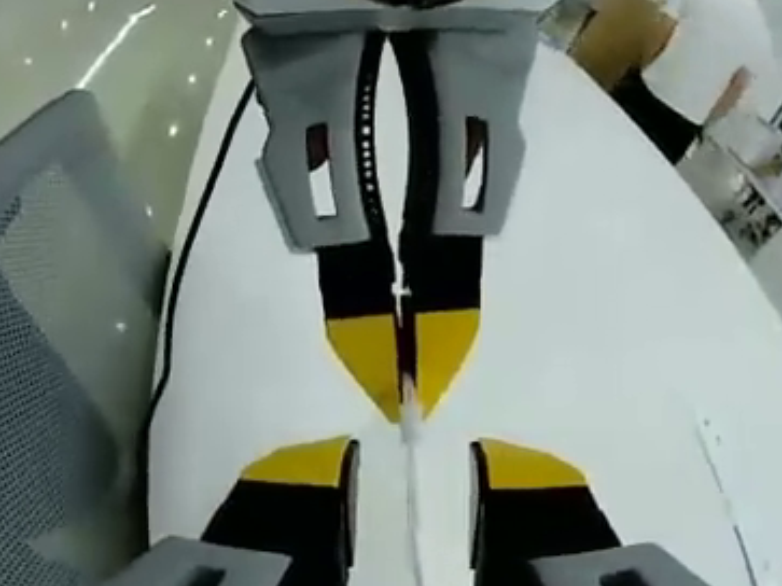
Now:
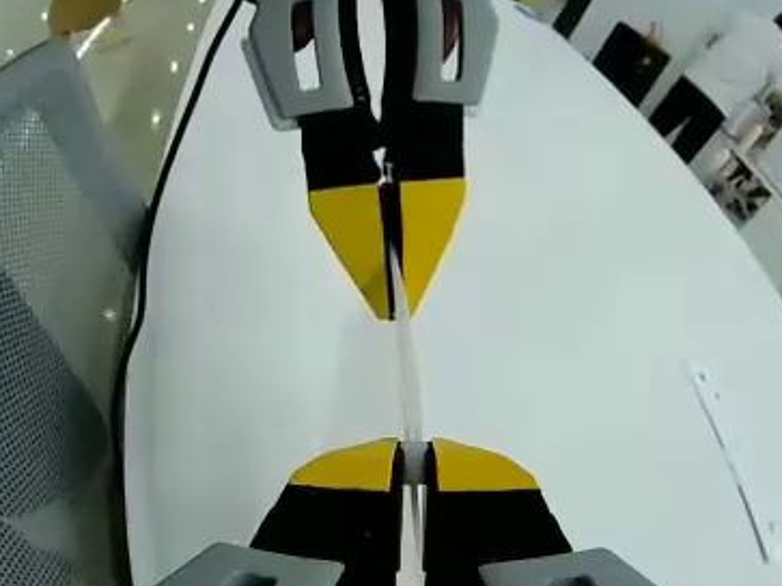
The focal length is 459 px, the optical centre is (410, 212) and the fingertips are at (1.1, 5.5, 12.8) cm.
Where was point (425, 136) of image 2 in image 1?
[443, 264]
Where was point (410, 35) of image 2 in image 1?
[432, 162]
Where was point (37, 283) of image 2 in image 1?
[59, 321]
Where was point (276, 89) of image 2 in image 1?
[291, 217]
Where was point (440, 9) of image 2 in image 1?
[464, 133]
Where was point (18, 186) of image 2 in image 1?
[41, 232]
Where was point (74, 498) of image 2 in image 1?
[88, 517]
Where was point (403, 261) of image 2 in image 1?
[417, 382]
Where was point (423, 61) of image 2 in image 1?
[444, 192]
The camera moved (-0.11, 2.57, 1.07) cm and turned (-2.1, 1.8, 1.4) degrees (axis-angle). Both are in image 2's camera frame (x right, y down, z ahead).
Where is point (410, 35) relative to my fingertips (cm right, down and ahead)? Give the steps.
Match in image 1: (432, 162)
Lens distortion: too large to triangulate
Depth by eye ≈ 14.3 cm
Right of the camera ≈ 0.0 cm
Down from the camera ≈ -5.8 cm
From the fingertips = (right, down, depth) − fingertips = (0.0, -5.8, 14.3) − (1.1, 5.5, 12.8) = (-1.1, -11.3, 1.5) cm
Would closing now pinch that exact spot? no
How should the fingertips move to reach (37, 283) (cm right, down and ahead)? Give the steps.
Match in image 1: (59, 321)
Lens distortion: too large to triangulate
Depth by eye ≈ 20.5 cm
Right of the camera ≈ -22.3 cm
Down from the camera ≈ 4.2 cm
From the fingertips = (right, down, depth) − fingertips = (-22.3, 4.2, 20.5) − (1.1, 5.5, 12.8) = (-23.4, -1.3, 7.7) cm
Would closing now pinch that exact spot? no
